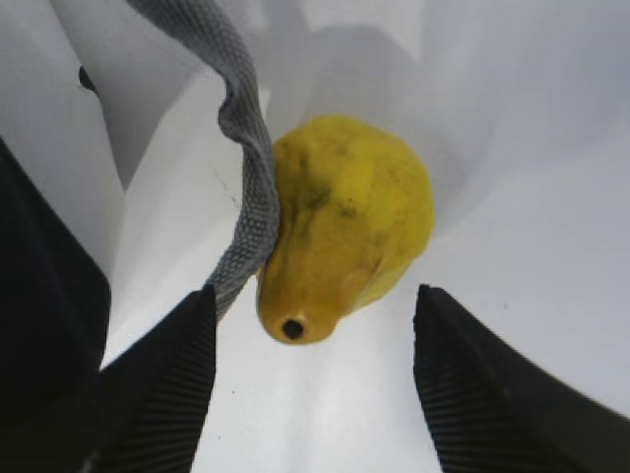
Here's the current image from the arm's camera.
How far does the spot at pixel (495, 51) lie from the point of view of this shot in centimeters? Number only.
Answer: 20
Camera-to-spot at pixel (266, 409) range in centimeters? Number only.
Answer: 25
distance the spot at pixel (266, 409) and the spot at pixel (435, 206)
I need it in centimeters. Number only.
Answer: 13
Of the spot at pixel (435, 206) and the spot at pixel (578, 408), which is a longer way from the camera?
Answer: spot at pixel (435, 206)
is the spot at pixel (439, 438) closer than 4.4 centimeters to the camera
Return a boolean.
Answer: false
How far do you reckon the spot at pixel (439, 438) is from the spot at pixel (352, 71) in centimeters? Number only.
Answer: 15
